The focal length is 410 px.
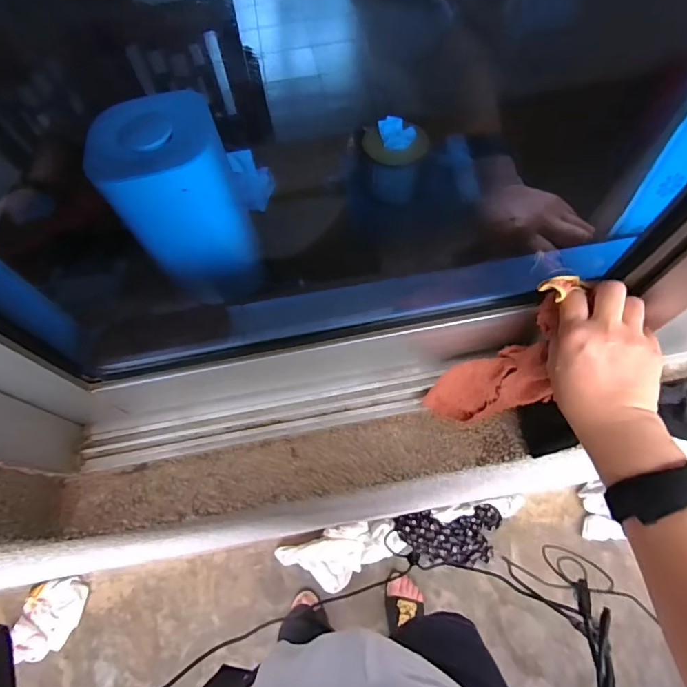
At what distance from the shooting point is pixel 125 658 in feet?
3.752

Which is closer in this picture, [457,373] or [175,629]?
[457,373]

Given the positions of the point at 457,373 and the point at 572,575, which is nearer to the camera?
the point at 457,373

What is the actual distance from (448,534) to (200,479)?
3.091ft

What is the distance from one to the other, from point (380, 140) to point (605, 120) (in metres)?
1.767

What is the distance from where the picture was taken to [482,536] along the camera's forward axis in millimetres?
1226

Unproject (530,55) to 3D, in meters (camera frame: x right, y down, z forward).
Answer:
(0.909, -1.419, 1.927)

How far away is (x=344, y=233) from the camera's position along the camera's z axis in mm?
855

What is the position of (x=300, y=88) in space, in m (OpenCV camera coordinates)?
(-0.242, -1.427, 2.146)

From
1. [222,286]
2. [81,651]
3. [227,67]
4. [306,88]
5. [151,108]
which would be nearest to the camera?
[151,108]

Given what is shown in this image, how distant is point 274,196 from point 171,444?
0.620 meters

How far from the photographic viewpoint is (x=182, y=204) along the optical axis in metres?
0.568

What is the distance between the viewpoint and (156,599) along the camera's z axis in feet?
3.929

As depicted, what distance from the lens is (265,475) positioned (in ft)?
1.449

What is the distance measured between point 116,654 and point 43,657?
0.590ft

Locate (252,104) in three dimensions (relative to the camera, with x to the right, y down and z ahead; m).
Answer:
(-0.223, -0.584, 0.935)

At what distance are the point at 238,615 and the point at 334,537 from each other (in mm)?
324

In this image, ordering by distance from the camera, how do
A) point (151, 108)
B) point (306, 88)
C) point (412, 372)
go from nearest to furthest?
point (412, 372), point (151, 108), point (306, 88)

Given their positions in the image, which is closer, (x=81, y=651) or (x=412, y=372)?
(x=412, y=372)

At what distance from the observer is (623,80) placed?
5.806 feet

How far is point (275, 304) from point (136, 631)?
113.0 cm

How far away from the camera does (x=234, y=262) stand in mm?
713

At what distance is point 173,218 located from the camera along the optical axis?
0.588 m
